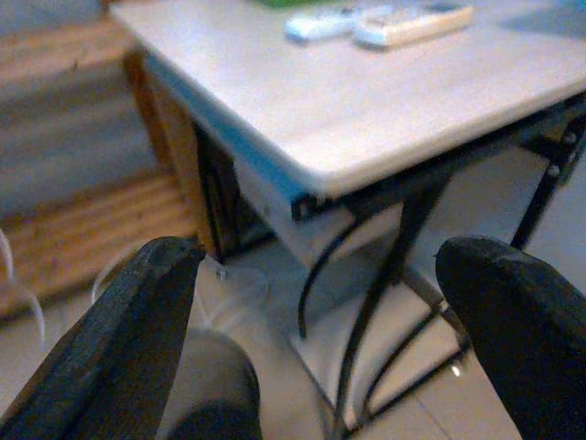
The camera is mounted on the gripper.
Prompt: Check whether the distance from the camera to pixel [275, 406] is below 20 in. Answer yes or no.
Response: no

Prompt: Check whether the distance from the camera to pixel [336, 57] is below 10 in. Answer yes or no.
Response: no

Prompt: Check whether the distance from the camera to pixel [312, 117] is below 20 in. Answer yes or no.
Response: yes

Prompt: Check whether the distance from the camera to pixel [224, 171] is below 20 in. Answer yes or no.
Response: no

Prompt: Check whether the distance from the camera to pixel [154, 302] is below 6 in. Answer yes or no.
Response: yes

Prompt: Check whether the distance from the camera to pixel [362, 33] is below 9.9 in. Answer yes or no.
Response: no

